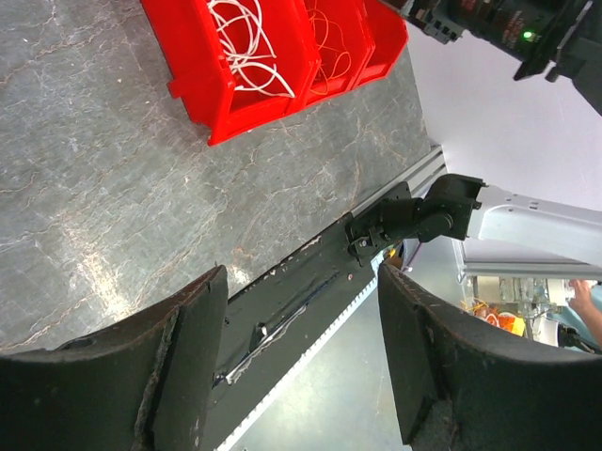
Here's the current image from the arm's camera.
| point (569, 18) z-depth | 12.2 inches |
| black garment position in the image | No black garment in view |
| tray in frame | True |
